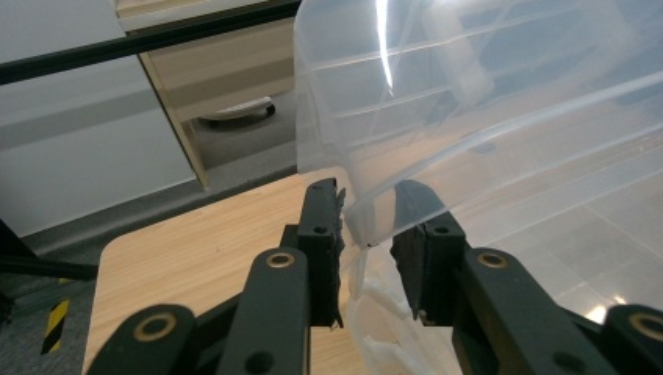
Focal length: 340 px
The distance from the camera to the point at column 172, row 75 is 1.228 m.
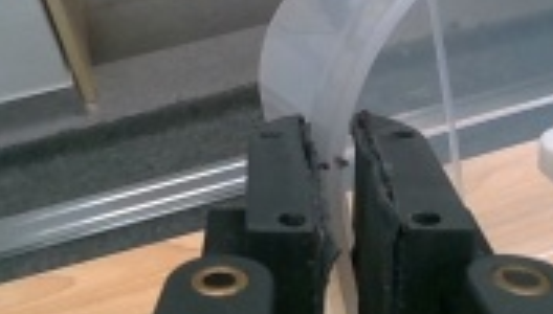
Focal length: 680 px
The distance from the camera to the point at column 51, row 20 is 1.287 m.
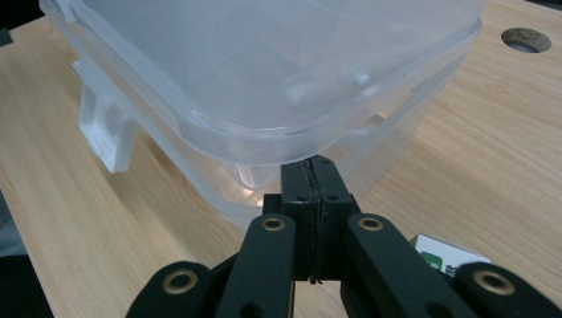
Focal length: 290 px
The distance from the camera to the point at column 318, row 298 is 0.193 m.
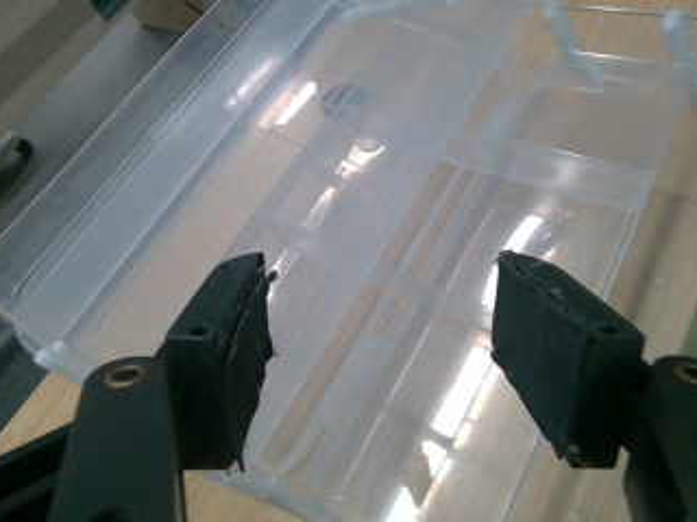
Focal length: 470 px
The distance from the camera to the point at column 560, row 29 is 0.274 m.
